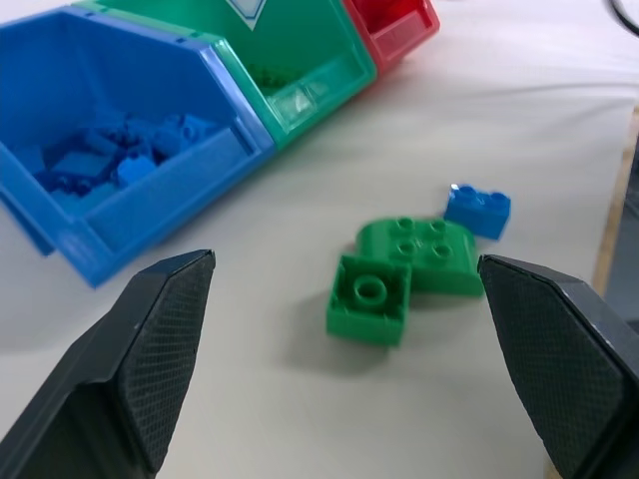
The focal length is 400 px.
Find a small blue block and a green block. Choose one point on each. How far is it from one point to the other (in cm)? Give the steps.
Small blue block: at (132, 170), depth ≈ 22.6 cm
Green block: at (366, 311), depth ≈ 16.4 cm
Difference across the image ≈ 14.6 cm
Depth difference = 22.6 - 16.4 = 6.2 cm
Straight-line distance = sqrt(difference across the image^2 + depth difference^2) = sqrt(14.6^2 + 6.2^2) = 15.9 cm
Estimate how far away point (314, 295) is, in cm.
19.5
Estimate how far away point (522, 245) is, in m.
0.214
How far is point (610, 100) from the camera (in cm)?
31.7
